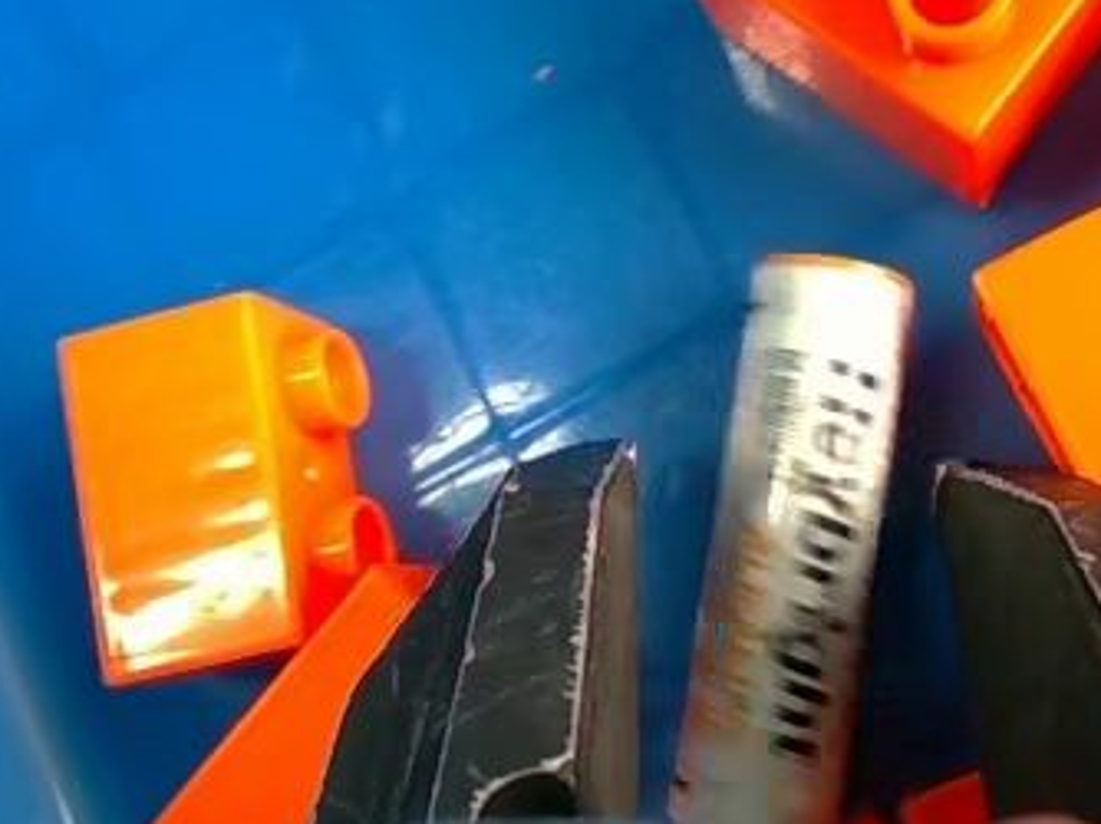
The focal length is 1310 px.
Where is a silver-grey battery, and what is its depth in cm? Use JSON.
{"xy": [799, 548], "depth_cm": 9.9}
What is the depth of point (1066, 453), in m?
0.09
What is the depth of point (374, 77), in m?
0.12
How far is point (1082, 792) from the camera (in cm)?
8.2
